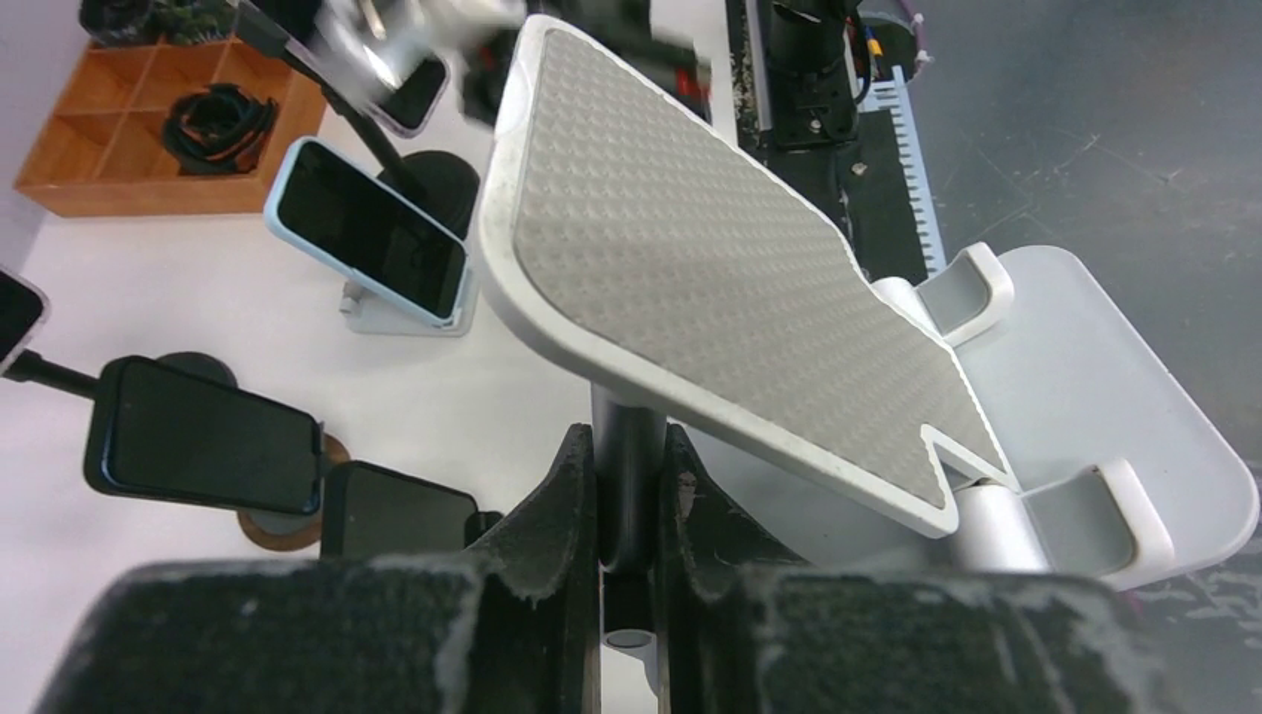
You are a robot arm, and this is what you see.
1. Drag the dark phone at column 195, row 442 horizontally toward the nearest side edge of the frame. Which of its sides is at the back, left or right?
right
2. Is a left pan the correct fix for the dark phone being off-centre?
yes
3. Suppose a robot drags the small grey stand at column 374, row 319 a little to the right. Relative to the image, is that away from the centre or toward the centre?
toward the centre
